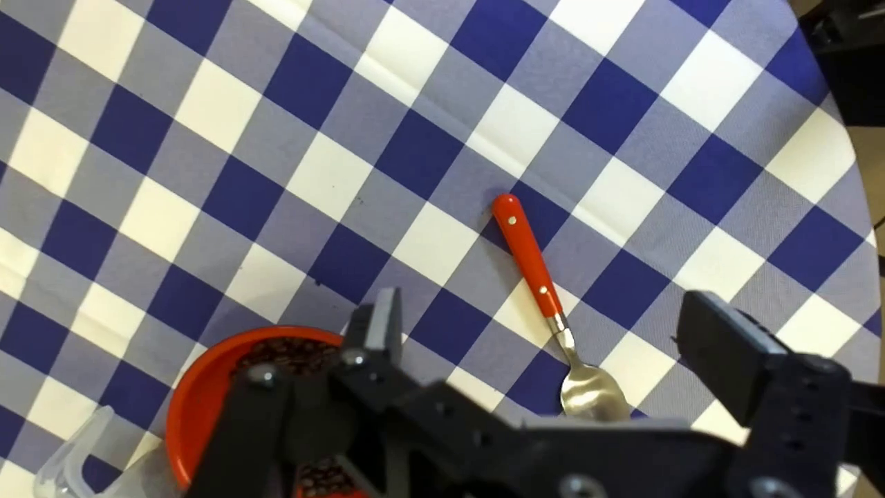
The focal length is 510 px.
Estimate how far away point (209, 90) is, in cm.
32.3
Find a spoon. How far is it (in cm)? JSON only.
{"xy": [591, 396], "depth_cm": 35.5}
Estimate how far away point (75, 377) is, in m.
0.374
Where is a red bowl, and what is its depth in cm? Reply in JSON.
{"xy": [201, 391], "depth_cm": 32.8}
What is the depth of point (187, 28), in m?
0.315
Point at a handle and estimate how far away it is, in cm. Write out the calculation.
Location: (508, 211)
Endpoints: (500, 195), (557, 315)
Apparent size = sqrt((557 - 500)^2 + (315 - 195)^2) = 133 px
Physical size ≈ 8.9 cm
Depth = focal length * physical size / apparent size = 510 * 8.9 / 133 = 34.1 cm
